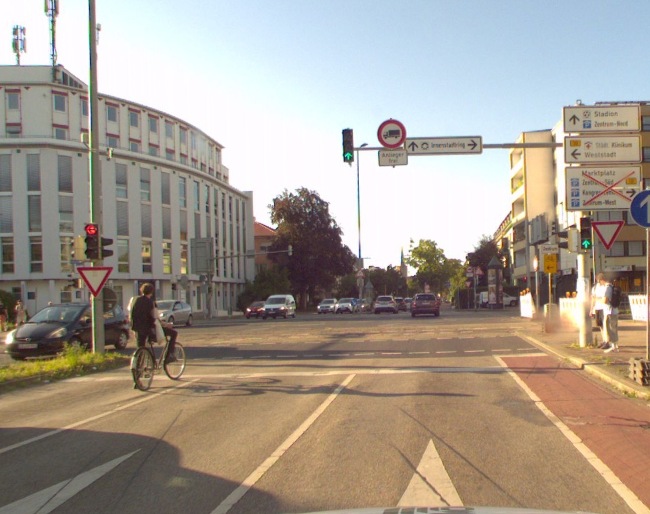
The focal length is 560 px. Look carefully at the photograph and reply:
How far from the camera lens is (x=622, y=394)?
7588 millimetres

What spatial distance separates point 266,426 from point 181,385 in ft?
13.2

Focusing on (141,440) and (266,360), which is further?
(266,360)

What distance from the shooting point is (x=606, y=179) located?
13.3 m

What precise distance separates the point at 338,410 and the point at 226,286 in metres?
71.0

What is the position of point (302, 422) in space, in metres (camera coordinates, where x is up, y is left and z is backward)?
(-1.97, 0.23, -6.82)

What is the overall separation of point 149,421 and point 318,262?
2889 inches

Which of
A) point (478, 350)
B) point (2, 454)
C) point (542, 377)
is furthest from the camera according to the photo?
point (478, 350)

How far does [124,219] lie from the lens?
5885cm

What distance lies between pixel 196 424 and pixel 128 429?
0.76m

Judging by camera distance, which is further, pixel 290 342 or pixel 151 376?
pixel 290 342

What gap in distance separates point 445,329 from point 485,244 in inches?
2175

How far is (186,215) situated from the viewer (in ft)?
214

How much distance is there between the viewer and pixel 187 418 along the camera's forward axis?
7.49 m

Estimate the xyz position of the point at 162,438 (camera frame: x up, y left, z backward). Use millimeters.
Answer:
(-1992, 1735, -6522)

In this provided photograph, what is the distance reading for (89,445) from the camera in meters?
6.43

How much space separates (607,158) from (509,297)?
158 ft

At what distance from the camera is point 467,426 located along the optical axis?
6.10 meters

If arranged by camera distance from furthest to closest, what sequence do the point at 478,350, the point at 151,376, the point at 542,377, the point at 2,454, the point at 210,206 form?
the point at 210,206
the point at 478,350
the point at 151,376
the point at 542,377
the point at 2,454

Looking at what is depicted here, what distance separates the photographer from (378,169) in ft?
47.5

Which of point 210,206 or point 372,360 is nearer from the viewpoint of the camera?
point 372,360

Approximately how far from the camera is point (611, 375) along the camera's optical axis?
8.60 m

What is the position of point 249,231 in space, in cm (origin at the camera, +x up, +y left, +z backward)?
(335, 963, -8165)
